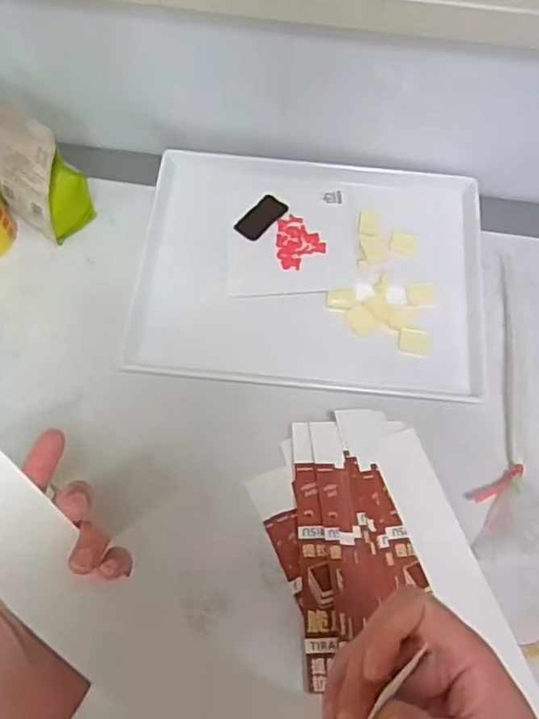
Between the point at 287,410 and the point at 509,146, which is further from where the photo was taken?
the point at 509,146

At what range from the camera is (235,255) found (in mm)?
771

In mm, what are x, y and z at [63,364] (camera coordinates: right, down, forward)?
(-240, 6, 705)

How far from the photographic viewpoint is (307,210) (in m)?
0.801

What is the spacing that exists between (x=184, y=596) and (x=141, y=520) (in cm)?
9.0

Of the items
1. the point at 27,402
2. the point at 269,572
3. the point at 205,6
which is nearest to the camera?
the point at 269,572

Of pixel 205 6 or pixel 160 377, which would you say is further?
pixel 205 6

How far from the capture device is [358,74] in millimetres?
833

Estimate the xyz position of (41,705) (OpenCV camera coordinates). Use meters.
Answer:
(-0.119, 0.181, 0.314)

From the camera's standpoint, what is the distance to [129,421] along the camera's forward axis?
2.213 ft

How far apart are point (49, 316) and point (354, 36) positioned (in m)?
0.534

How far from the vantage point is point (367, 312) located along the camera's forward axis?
742 millimetres

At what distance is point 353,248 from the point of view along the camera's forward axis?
0.776m

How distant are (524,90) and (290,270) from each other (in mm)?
386

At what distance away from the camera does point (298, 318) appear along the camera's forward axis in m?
0.743

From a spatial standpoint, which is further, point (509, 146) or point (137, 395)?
point (509, 146)

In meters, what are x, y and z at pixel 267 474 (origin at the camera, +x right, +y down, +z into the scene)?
(-0.002, 0.125, 0.656)

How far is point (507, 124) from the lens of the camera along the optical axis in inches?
32.59

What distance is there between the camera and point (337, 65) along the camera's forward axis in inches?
32.71

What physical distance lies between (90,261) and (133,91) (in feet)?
0.801

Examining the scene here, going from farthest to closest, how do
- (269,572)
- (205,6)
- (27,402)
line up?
(205,6), (27,402), (269,572)

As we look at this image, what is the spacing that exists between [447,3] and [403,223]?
26.4 centimetres

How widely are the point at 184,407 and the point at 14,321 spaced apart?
24.4 cm
